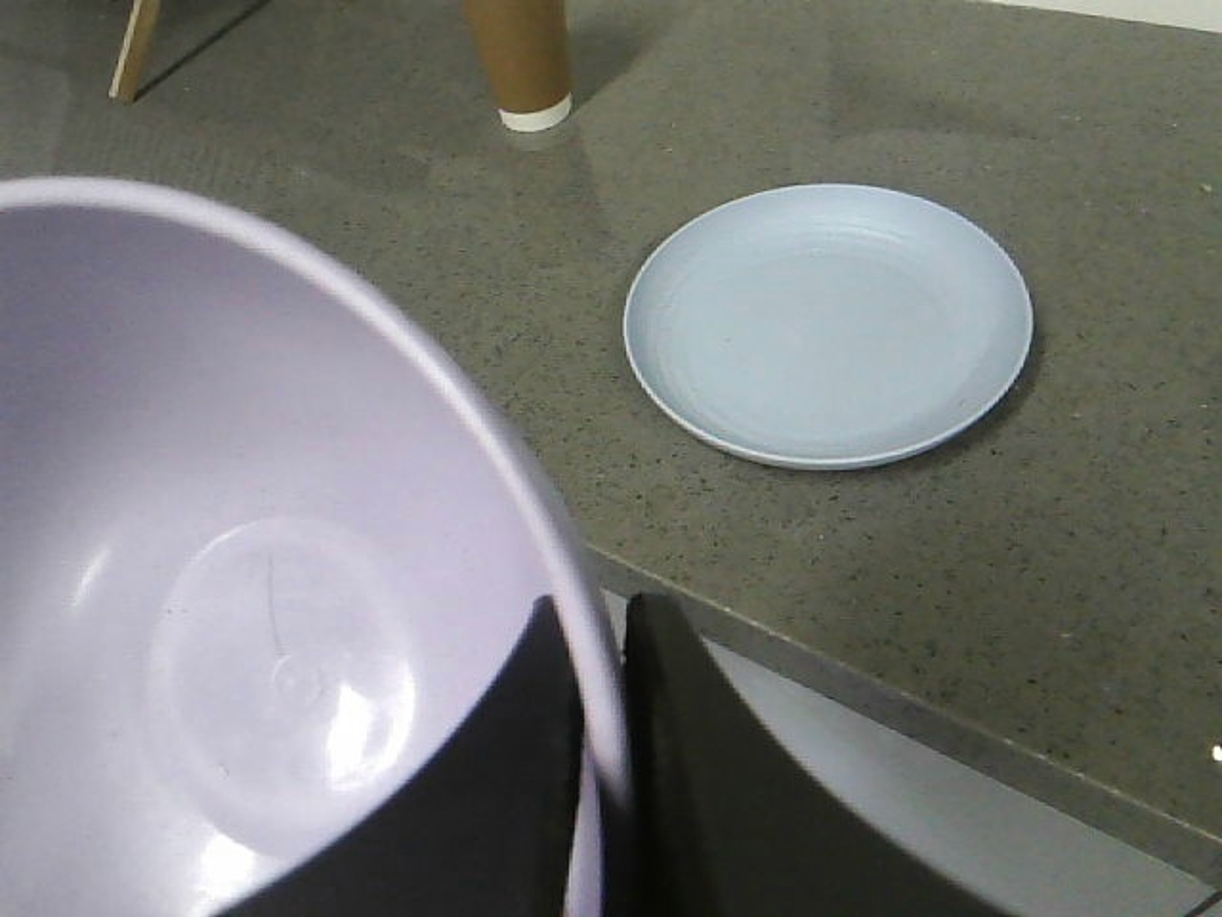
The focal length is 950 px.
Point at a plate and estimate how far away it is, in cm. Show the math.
Position in the image: (816, 325)
Opposite edges: (625, 327), (1032, 327)
Apparent size = 1032 - 625 = 407 px
Physical size ~ 21.4 cm
Distance from the camera = focal length * physical size / apparent size = 950 * 21.4 / 407 = 50.0 cm
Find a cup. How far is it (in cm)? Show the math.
Position in the image: (520, 33)
Opposite edges: (486, 67), (568, 60)
Apparent size = sqrt((568 - 486)**2 + (67 - 60)**2) = 82 px
Physical size ~ 6.0 cm
Distance from the camera = focal length * physical size / apparent size = 950 * 6.0 / 82 = 69.5 cm
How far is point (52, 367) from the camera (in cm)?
14.1
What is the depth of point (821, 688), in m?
0.45
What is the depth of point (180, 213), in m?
0.12
